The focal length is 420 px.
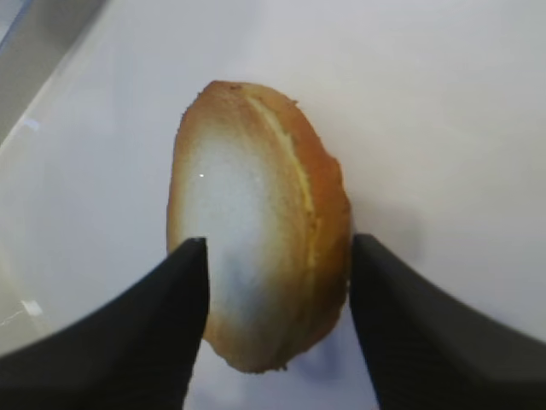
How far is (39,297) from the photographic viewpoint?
0.796 feet

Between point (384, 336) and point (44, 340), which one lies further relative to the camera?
point (384, 336)

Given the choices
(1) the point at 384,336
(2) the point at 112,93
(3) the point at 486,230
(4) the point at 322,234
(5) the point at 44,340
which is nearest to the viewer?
(5) the point at 44,340

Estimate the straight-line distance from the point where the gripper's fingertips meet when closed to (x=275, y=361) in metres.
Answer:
0.028

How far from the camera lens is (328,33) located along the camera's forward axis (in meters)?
0.152

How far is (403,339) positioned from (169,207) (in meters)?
0.114

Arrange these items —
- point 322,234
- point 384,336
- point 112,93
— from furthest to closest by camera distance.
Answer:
point 112,93 > point 322,234 > point 384,336

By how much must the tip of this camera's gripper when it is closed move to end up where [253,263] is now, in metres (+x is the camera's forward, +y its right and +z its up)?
(0.009, -0.007, 0.004)

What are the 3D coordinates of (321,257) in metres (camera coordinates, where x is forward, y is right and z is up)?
(0.118, 0.013, -0.020)

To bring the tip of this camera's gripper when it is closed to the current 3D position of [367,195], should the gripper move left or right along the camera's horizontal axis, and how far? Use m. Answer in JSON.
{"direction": "right", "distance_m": 0.034}

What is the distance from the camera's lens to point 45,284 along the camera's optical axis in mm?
239

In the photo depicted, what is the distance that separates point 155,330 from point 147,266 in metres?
0.136

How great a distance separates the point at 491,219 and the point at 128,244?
16.1 centimetres

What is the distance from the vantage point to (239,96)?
0.132 meters

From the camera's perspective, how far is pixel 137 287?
0.089m

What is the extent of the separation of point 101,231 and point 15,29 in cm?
10.0

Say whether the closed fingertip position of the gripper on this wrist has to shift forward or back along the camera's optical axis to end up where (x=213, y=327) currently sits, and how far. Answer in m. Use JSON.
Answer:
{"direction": "forward", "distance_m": 0.025}

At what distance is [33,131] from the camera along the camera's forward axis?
223 mm

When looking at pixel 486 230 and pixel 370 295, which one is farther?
pixel 486 230

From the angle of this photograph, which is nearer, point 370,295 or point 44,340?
point 44,340

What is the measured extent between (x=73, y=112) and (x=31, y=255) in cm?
9.0

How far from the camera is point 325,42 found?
153mm

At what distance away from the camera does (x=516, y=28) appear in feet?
0.422

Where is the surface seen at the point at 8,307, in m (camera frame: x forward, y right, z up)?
(0.243, -0.153, -0.070)

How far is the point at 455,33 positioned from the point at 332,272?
86 millimetres

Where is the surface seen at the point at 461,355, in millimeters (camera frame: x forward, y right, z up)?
(61, 27, -25)

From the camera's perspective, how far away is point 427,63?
5.52 inches
